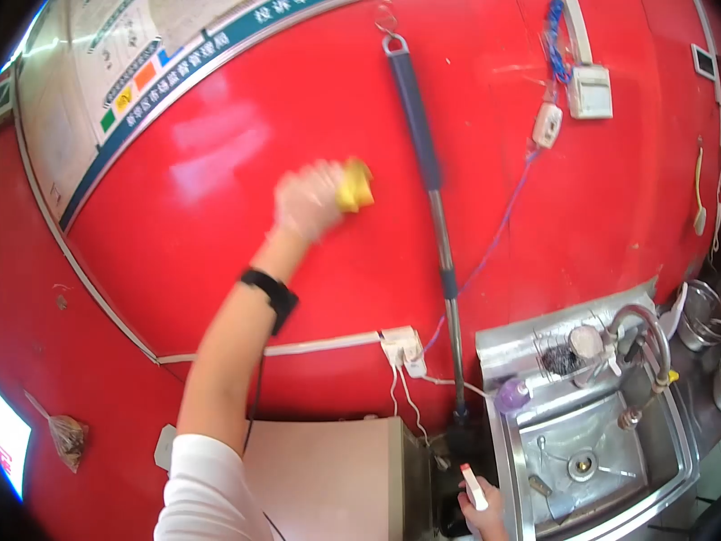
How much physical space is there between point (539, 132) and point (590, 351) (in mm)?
411

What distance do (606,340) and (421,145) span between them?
54.7 cm

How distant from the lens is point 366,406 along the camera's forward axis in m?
0.74

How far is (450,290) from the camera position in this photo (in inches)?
18.59

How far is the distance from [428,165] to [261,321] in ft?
0.95

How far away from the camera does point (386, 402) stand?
725mm

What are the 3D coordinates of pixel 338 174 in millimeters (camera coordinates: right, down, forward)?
(-30, -124, 343)

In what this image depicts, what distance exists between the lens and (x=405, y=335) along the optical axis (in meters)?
0.60

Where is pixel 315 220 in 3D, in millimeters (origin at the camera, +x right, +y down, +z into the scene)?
(-59, -64, 351)

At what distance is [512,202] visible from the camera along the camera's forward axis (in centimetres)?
38.7

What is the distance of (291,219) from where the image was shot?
0.35 m

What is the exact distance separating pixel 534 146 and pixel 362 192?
0.28 metres

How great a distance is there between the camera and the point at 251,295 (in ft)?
0.98

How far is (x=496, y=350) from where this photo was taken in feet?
2.09

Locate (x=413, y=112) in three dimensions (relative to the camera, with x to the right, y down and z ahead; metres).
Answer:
(0.064, -0.199, 0.304)

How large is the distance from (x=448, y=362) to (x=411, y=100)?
2.035 ft

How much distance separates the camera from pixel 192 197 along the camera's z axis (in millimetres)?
924
